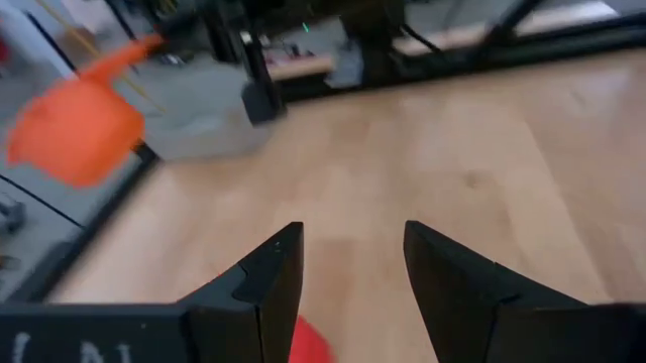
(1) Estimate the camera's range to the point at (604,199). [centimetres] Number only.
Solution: 27.8
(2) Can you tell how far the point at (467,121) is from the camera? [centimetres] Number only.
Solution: 39.9
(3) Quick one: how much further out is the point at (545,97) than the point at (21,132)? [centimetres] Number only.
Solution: 16.0
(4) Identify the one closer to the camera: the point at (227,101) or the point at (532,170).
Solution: point at (532,170)
